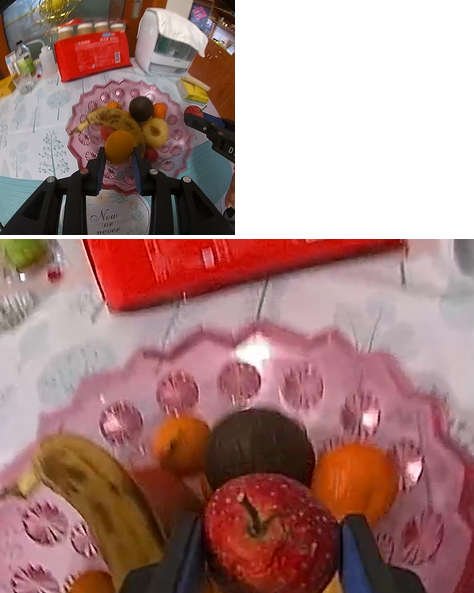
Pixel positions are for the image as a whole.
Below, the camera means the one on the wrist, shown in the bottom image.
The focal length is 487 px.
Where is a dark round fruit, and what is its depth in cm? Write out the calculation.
Position in the image: (262, 446)
Edge pixels: (206, 449), (312, 444)
Apparent span = sqrt((312 - 206)**2 + (449 - 444)**2) = 106 px
Physical span ~ 5.4 cm
Distance = focal length * physical span / apparent span = 487 * 5.4 / 106 = 24.8 cm
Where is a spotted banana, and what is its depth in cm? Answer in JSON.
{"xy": [102, 498], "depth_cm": 20.8}
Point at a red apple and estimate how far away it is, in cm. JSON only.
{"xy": [269, 541], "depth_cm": 10.1}
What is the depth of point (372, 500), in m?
0.23
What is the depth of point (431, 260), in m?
0.43
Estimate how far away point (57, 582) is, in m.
0.25
